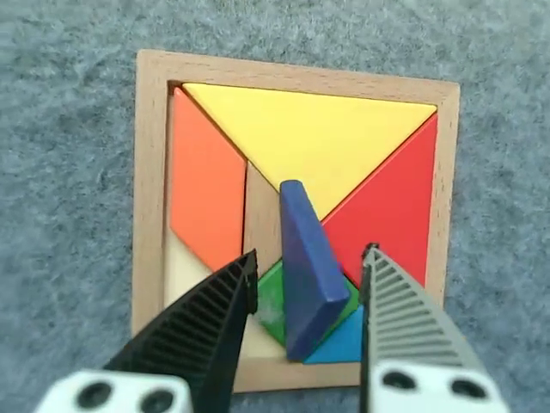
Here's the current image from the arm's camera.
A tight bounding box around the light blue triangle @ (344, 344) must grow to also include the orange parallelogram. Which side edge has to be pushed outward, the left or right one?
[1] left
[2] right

[1] left

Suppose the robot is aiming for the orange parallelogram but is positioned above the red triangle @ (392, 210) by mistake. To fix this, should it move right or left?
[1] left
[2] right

[1] left

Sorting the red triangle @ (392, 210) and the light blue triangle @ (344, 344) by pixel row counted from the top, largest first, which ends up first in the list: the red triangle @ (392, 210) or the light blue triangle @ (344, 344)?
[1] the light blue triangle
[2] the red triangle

[1] the light blue triangle

